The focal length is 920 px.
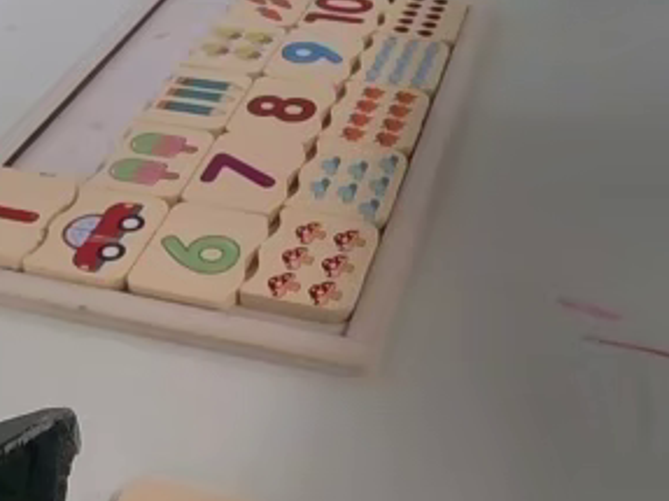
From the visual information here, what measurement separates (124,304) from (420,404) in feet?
0.25

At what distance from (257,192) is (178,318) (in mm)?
51

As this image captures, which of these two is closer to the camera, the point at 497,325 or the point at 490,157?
the point at 497,325

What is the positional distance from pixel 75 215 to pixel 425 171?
0.329 feet

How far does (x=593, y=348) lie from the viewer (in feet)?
0.72

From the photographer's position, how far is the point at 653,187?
10.70 inches

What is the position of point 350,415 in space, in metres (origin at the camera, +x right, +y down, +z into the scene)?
(0.003, 0.037, 0.201)

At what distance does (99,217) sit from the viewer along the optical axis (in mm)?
249

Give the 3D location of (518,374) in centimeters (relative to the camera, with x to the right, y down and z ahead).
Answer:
(4.2, 2.9, 21.2)

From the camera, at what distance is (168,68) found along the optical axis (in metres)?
0.32

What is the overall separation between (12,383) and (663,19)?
0.899 ft

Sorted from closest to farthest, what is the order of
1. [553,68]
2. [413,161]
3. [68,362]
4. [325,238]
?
[68,362], [325,238], [413,161], [553,68]

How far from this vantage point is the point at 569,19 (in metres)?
0.36

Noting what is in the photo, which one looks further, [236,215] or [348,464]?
[236,215]

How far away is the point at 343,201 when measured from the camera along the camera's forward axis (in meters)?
0.26

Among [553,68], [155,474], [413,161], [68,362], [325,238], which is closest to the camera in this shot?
[155,474]

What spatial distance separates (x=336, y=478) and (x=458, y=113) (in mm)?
151

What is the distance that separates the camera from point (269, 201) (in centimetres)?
25.6

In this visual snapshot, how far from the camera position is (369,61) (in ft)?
1.05

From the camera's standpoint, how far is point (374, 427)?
0.20 m

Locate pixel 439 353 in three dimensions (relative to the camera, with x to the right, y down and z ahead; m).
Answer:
(0.025, 0.024, 0.217)

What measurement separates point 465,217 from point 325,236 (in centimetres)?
4.2

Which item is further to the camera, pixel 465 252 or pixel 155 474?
pixel 465 252
